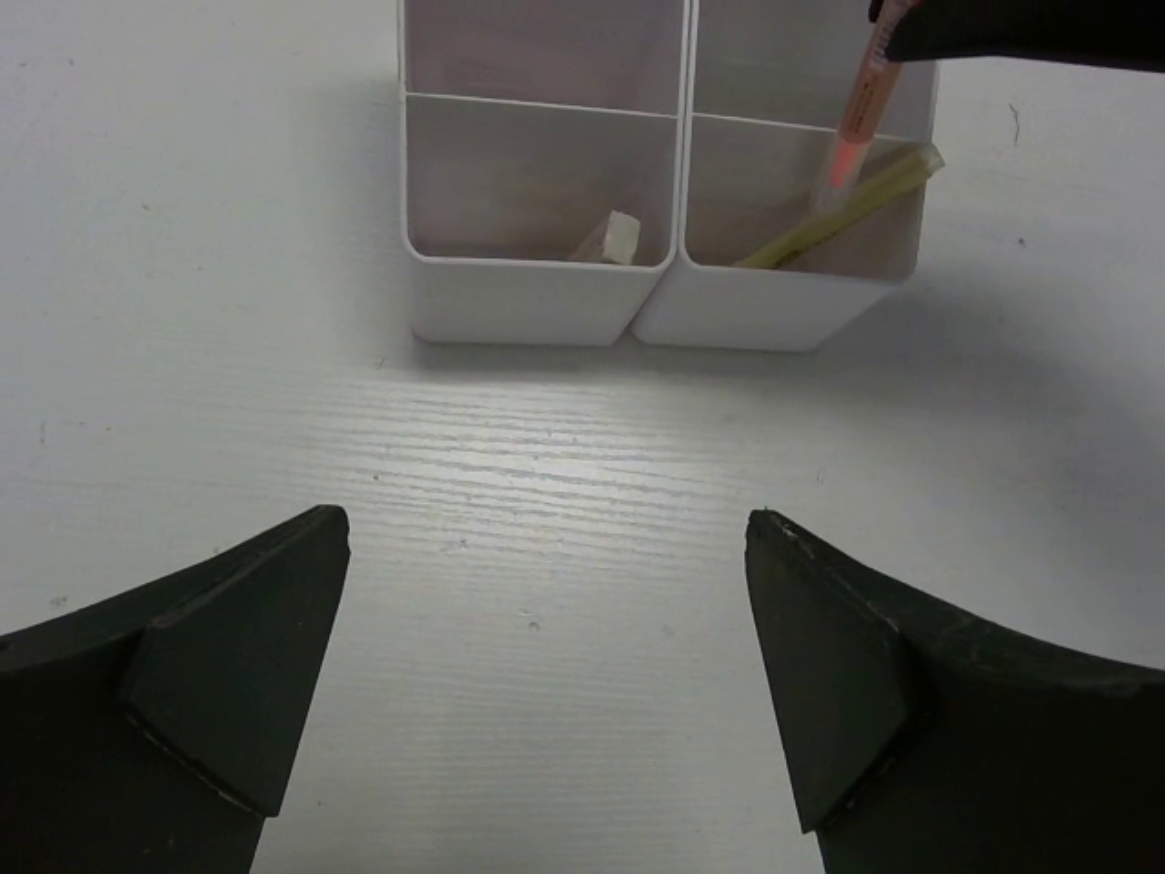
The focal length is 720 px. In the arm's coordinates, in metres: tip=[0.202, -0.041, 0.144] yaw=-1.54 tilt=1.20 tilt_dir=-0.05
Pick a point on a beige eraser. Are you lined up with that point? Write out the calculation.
Beige eraser: pixel (610, 239)
Where the gripper would land, going straight down: (481, 591)
Error right in the image ≈ 0.034 m
Error up in the image ≈ 0.115 m
Image right, in the arm's axes = (cos(yaw), sin(yaw)) = (cos(-1.54), sin(-1.54)) = (0.031, -1.000)
Image up, in the arm's axes = (-sin(yaw), cos(yaw)) = (1.000, 0.031)
Move = error right × image right + error up × image up = 0.034 × (0.031, -1.000) + 0.115 × (1.000, 0.031) = (0.116, -0.030) m
Goal = tip + move = (0.202, -0.041) + (0.116, -0.030) = (0.318, -0.071) m
Distance to move = √(0.116² + (-0.030)²) = 0.120 m
Lined up (within 0.02 m)? 0.120 ≥ 0.02, so no
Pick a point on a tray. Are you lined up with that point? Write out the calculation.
Tray: pixel (530, 310)
Where the gripper would land, going straight down: (481, 591)
Error right in the image ≈ 0.010 m
Error up in the image ≈ 0.102 m
Image right, in the arm's axes = (cos(yaw), sin(yaw)) = (cos(-1.54), sin(-1.54)) = (0.031, -1.000)
Image up, in the arm's axes = (-sin(yaw), cos(yaw)) = (1.000, 0.031)
Move = error right × image right + error up × image up = 0.010 × (0.031, -1.000) + 0.102 × (1.000, 0.031) = (0.102, -0.007) m
Goal = tip + move = (0.202, -0.041) + (0.102, -0.007) = (0.304, -0.048) m
Distance to move = √(0.102² + (-0.007)²) = 0.102 m
Lined up (within 0.02 m)? 0.102 ≥ 0.02, so no
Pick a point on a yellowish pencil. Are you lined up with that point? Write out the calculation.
Yellowish pencil: pixel (841, 204)
Where the gripper would land, going straight down: (481, 591)
Error right in the image ≈ 0.119 m
Error up in the image ≈ 0.135 m
Image right, in the arm's axes = (cos(yaw), sin(yaw)) = (cos(-1.54), sin(-1.54)) = (0.031, -1.000)
Image up, in the arm's axes = (-sin(yaw), cos(yaw)) = (1.000, 0.031)
Move = error right × image right + error up × image up = 0.119 × (0.031, -1.000) + 0.135 × (1.000, 0.031) = (0.139, -0.115) m
Goal = tip + move = (0.202, -0.041) + (0.139, -0.115) = (0.341, -0.156) m
Distance to move = √(0.139² + (-0.115)²) = 0.180 m
Lined up (within 0.02 m)? 0.180 ≥ 0.02, so no
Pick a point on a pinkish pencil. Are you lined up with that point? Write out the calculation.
Pinkish pencil: pixel (850, 133)
Where the gripper would land, going straight down: (481, 591)
Error right in the image ≈ 0.100 m
Error up in the image ≈ 0.134 m
Image right, in the arm's axes = (cos(yaw), sin(yaw)) = (cos(-1.54), sin(-1.54)) = (0.031, -1.000)
Image up, in the arm's axes = (-sin(yaw), cos(yaw)) = (1.000, 0.031)
Move = error right × image right + error up × image up = 0.100 × (0.031, -1.000) + 0.134 × (1.000, 0.031) = (0.137, -0.096) m
Goal = tip + move = (0.202, -0.041) + (0.137, -0.096) = (0.339, -0.137) m
Distance to move = √(0.137² + (-0.096)²) = 0.167 m
Lined up (within 0.02 m)? 0.167 ≥ 0.02, so no
